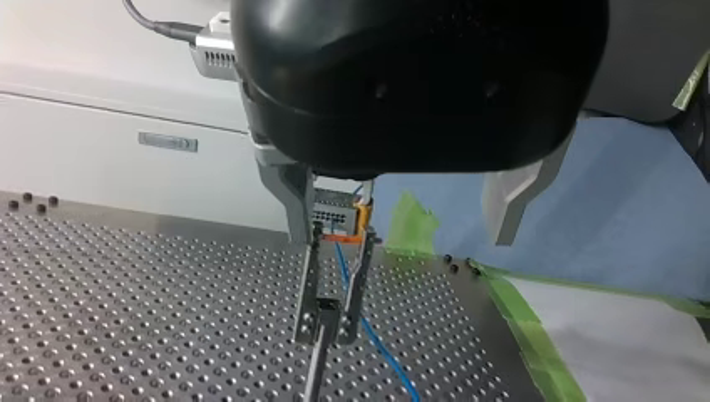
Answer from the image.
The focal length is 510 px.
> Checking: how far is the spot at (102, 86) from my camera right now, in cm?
114.9 cm
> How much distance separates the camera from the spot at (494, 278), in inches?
25.6 in
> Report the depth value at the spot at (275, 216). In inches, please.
44.7 in
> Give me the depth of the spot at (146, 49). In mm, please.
1217 mm
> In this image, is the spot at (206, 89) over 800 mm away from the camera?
yep
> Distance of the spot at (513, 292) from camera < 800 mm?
yep
